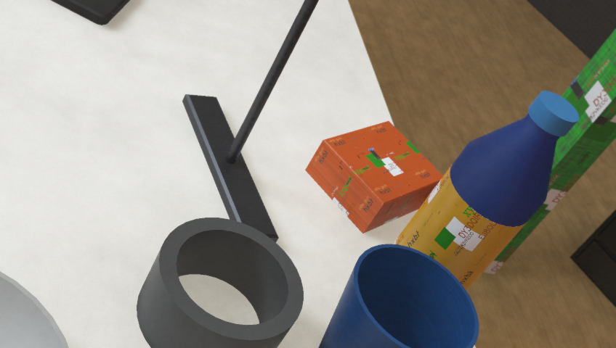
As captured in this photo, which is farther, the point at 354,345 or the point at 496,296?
the point at 496,296

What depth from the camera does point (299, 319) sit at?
1.916 feet

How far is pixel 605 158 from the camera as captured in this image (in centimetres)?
293.7

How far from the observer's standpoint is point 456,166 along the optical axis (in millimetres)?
567

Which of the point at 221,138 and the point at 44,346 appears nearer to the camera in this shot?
the point at 44,346

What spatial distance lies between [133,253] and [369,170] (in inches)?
8.57

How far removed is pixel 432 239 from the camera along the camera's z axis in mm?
582

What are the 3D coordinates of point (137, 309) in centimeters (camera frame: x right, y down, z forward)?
(-11.0, 8.7, 52.8)

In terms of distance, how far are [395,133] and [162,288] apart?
0.319 m

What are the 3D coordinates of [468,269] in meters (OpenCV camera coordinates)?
(0.115, 0.068, 0.585)

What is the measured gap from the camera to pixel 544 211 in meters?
2.004

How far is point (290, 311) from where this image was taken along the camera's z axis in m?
0.519

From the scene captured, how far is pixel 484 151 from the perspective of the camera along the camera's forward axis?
0.550 meters

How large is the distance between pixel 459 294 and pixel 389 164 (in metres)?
0.181

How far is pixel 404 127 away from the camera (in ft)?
8.207

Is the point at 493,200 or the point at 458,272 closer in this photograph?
the point at 493,200

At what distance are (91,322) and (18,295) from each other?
0.061 m
